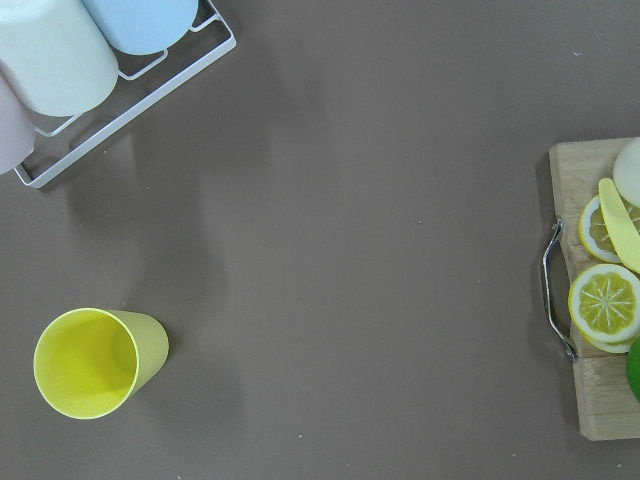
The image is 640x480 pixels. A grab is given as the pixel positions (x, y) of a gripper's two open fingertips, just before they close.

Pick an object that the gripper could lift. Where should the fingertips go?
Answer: [[90, 299], [121, 416]]

